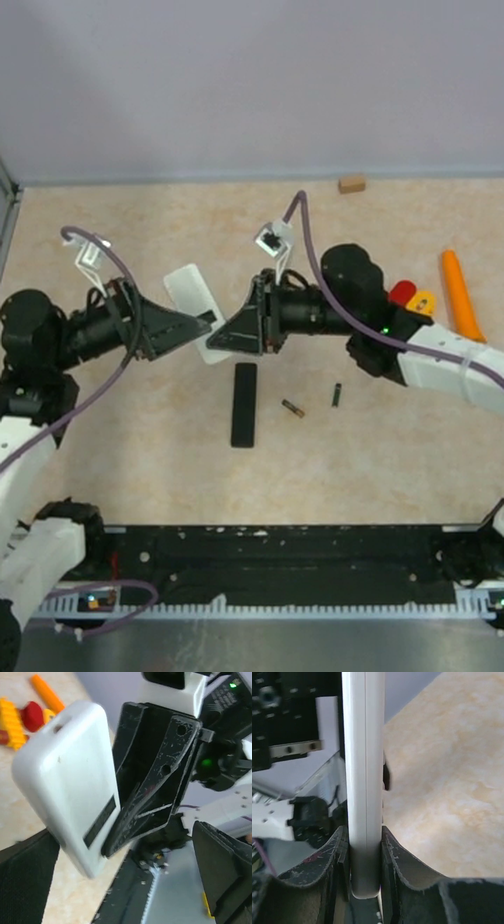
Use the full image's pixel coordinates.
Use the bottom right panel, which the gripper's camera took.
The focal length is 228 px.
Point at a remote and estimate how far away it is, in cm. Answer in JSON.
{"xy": [363, 750], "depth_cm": 9.8}
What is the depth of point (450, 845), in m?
0.356
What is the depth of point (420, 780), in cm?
44.6
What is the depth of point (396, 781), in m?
0.491
